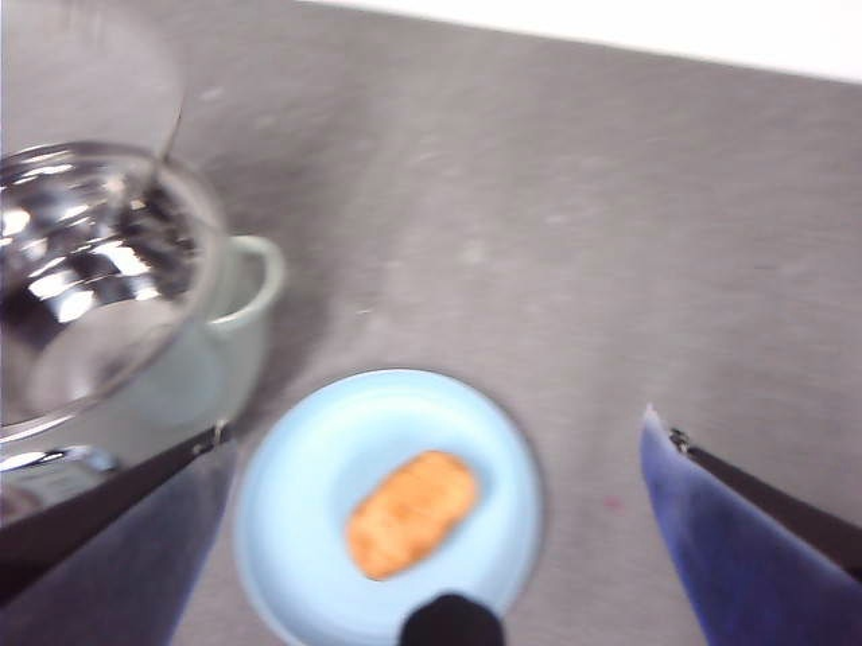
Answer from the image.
Query: In the gripper's frame, what is the left/right and up/down move toward the plate at 325,486 in inches? Digits only. Positive means left and down.
Result: 3.2, 7.7
Query: The plate at 325,486 — how far ahead of the fingertips along the approach axis in inches? Digits only.
Result: 9.7
